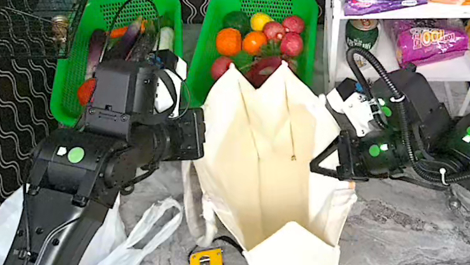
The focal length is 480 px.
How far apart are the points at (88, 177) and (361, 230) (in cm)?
58.9
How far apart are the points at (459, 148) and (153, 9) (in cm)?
88.7
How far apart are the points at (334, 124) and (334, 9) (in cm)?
19.6
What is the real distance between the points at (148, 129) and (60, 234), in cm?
16.5
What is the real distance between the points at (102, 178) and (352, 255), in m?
0.56
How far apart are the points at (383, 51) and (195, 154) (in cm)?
48.7
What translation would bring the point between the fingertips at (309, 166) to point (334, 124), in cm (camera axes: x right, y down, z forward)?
3.7, -6.5, -0.9
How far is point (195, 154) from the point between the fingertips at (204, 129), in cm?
11.0
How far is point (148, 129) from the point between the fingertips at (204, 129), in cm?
15.9
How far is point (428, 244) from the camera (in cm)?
88.3
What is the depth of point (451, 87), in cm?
109.9
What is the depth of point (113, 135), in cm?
50.6
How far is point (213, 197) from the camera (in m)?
0.63
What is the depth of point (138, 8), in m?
1.19
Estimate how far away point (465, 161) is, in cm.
51.9
